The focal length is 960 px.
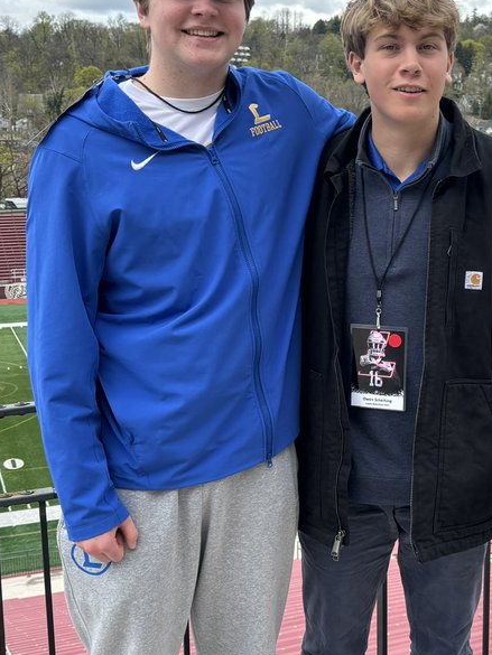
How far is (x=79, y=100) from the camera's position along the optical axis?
194 centimetres

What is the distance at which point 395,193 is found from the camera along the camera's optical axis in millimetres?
2014

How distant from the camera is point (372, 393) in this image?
2021 millimetres

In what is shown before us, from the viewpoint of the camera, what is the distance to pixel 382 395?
2.01m

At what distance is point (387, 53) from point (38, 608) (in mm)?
11246

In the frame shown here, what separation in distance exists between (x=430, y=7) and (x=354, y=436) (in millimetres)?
897

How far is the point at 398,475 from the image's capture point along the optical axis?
6.71 ft

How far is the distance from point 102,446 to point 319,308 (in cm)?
52

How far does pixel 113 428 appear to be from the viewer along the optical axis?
1.90m

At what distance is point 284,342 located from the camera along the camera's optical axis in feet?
6.52

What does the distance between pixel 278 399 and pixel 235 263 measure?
30 centimetres

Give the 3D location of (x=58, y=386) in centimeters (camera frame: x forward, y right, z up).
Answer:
(181, -34, -11)

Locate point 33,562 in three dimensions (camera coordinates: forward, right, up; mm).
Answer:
(13934, -2990, -3334)

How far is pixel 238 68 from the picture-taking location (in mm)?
2171

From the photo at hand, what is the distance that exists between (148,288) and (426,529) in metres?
0.77

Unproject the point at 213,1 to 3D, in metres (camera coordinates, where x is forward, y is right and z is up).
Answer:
(1.85, -0.06, 0.62)

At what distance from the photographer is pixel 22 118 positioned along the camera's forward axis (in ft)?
241

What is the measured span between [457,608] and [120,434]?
2.85 feet
